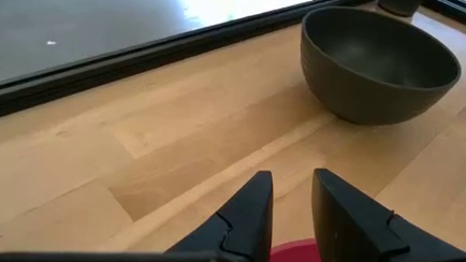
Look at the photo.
The width across the black bowl works out to 14.3 cm.
The z-distance from the camera to the black bowl is 39.4 cm.
